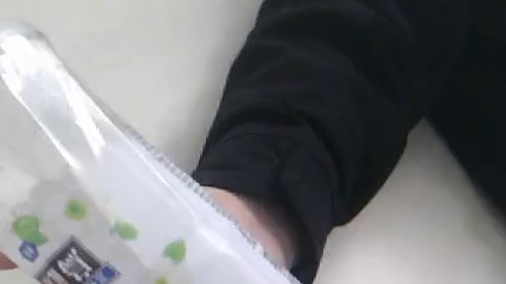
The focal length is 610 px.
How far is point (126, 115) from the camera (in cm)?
41.0
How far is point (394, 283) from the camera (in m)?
0.471
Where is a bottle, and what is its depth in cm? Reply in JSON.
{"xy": [89, 209], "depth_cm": 15.8}
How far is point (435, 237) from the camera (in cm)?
52.1
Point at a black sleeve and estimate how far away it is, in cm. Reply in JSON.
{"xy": [344, 61], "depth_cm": 40.4}
